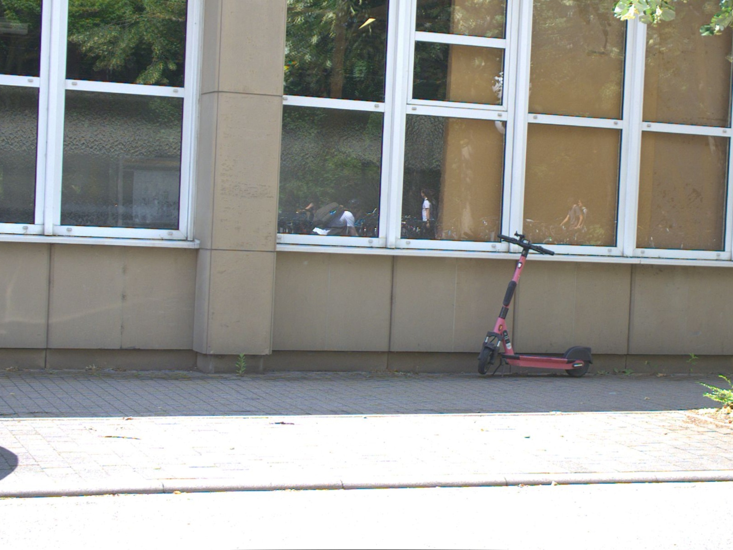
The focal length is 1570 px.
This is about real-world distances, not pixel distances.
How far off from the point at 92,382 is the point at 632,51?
5.79 meters

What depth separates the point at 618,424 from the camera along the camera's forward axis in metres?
11.4

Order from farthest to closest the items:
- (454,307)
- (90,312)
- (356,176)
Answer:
(356,176)
(454,307)
(90,312)

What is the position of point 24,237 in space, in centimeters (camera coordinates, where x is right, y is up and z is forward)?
(-269, 29, 1231)

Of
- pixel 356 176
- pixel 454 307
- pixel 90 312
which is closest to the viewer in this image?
pixel 90 312

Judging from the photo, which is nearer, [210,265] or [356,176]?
[210,265]

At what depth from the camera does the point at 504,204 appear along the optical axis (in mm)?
13944

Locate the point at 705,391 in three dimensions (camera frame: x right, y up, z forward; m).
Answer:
(2.97, -1.02, 13.79)

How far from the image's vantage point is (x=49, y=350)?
12329 millimetres

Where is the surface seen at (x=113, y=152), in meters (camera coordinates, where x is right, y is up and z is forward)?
(-2.04, 0.98, 12.64)

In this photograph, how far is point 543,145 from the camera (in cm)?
1405

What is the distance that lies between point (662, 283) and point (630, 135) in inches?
53.8

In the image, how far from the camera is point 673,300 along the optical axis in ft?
47.1

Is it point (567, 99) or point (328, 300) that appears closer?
point (328, 300)

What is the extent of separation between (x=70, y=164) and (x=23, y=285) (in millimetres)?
1030

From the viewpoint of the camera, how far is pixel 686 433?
37.0 ft

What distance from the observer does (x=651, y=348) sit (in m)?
14.3

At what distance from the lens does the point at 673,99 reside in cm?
1446

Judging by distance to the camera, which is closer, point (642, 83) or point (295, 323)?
point (295, 323)

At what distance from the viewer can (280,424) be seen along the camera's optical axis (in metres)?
10.7

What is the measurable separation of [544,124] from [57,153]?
431 centimetres

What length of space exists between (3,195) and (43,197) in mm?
943

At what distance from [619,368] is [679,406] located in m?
1.69
